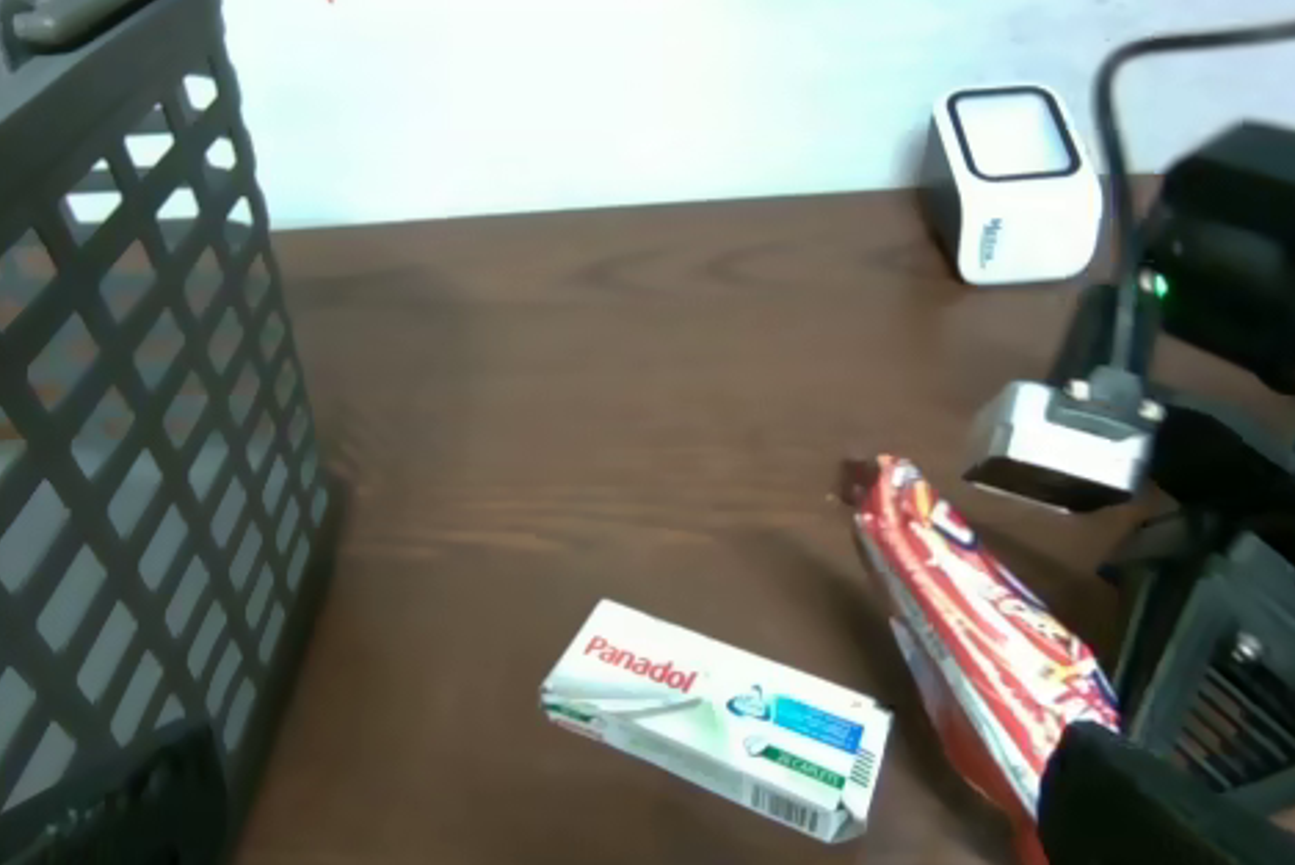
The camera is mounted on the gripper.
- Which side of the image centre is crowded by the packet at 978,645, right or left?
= right
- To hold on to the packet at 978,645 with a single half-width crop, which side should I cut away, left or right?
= left
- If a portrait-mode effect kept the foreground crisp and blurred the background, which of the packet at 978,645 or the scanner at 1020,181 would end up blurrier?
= the scanner
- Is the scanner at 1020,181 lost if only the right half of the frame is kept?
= no
